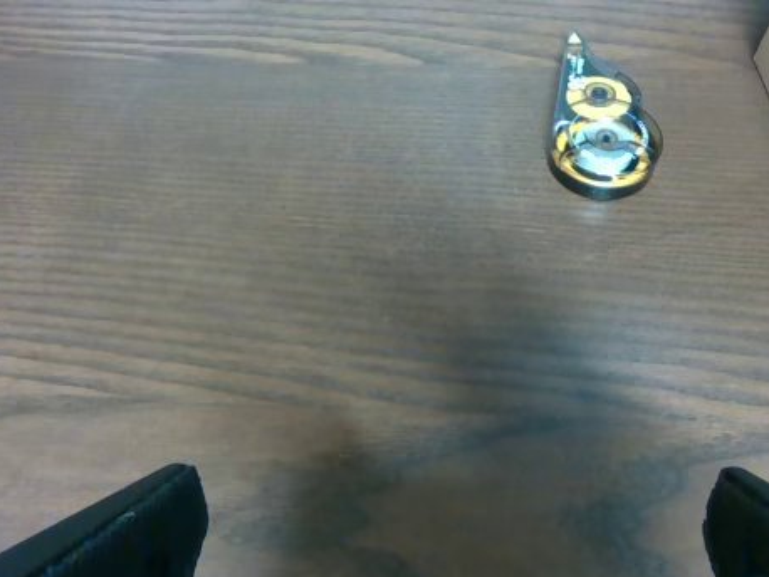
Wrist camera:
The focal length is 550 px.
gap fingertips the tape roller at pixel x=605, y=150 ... 176 mm
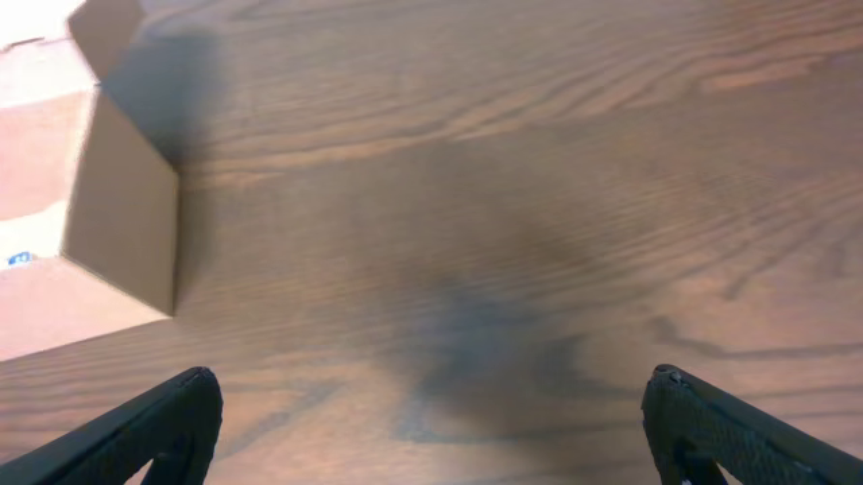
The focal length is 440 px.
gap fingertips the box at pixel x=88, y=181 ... 265 mm
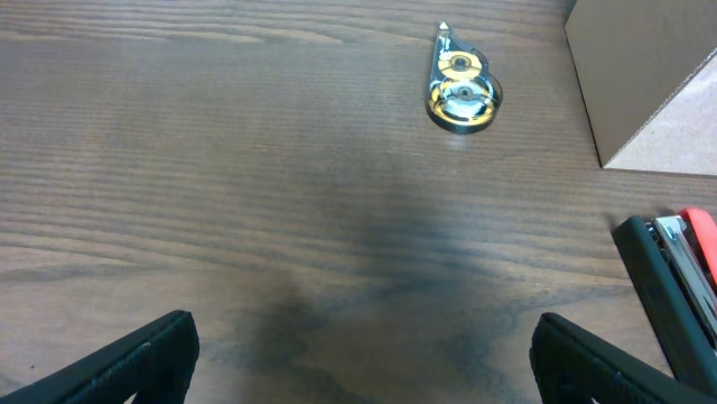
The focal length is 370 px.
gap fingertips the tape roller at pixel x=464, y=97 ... 178 mm
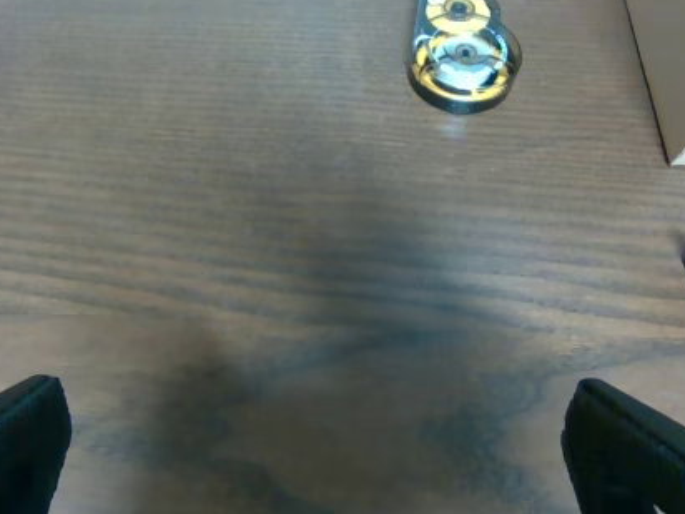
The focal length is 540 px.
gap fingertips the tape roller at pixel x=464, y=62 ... 177 mm
